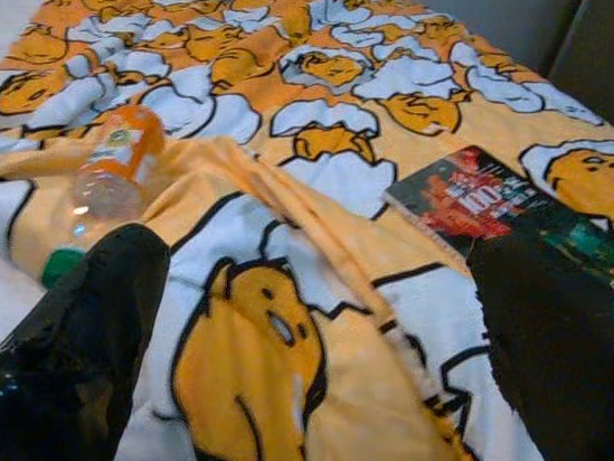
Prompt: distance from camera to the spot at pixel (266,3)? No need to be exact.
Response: Roughly 1.01 m

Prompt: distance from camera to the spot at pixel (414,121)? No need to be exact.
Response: Roughly 0.59 m

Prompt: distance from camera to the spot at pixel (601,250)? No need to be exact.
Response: Roughly 0.42 m

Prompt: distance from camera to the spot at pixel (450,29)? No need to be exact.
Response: Roughly 0.92 m

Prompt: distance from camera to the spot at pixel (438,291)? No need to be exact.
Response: Roughly 0.35 m

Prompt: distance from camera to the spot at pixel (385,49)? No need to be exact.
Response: Roughly 0.81 m

